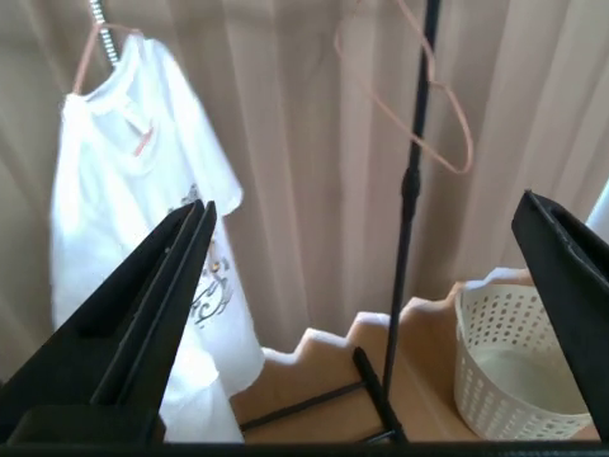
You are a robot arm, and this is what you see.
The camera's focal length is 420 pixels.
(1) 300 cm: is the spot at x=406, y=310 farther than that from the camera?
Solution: No.
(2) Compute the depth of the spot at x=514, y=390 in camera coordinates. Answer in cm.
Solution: 122.2 cm.
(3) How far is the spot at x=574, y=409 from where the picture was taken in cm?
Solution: 110.4 cm.
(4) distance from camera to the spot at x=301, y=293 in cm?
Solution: 126.9 cm.
